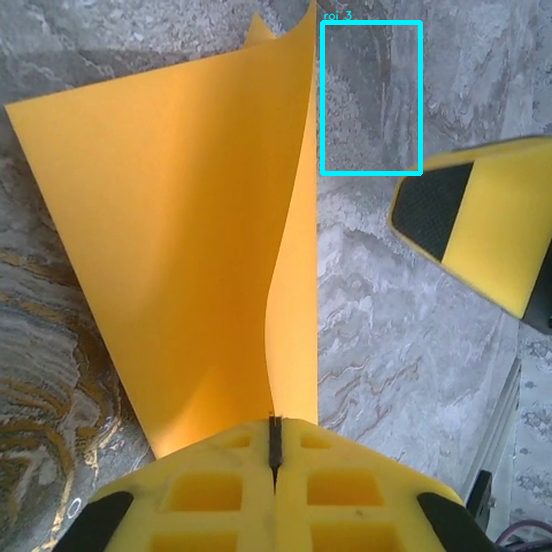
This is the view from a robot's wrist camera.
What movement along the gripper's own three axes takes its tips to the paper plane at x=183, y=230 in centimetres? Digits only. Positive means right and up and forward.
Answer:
(-2.0, +3.9, +2.3)
